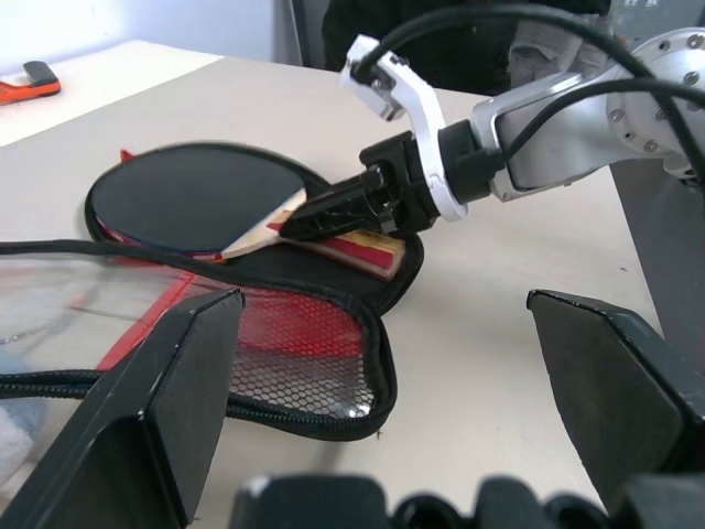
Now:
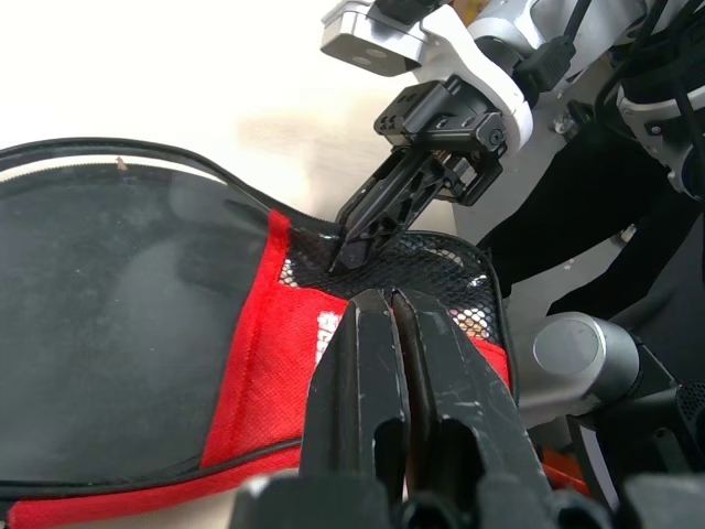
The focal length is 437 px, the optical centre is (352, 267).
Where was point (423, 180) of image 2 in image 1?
moved
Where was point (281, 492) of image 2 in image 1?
on the gripper
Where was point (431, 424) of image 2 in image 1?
on the gripper
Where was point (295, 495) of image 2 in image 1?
on the gripper
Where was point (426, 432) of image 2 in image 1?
on the gripper
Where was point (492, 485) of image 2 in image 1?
on the gripper
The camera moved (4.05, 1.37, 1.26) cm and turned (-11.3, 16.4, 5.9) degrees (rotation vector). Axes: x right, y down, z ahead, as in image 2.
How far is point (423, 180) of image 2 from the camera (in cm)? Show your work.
Match in image 1: it moved, so can't triangulate
Depth ≈ 21.2 cm
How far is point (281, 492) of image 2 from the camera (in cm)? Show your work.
Match in image 1: it moves with the camera, so can't triangulate
Depth ≈ 5.0 cm
